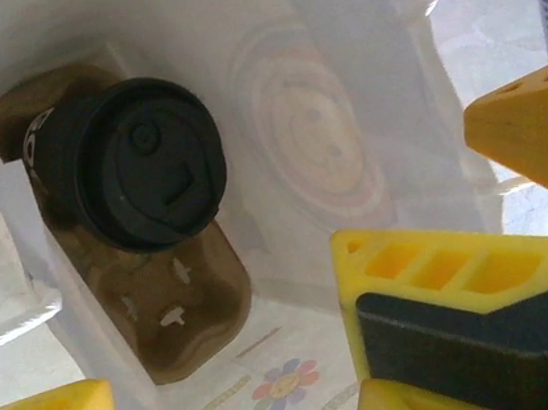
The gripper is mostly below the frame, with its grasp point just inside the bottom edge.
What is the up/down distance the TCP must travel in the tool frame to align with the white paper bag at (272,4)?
Up by 56 mm.
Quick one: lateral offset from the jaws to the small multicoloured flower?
Right by 29 mm.
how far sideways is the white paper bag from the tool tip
Right by 16 mm.
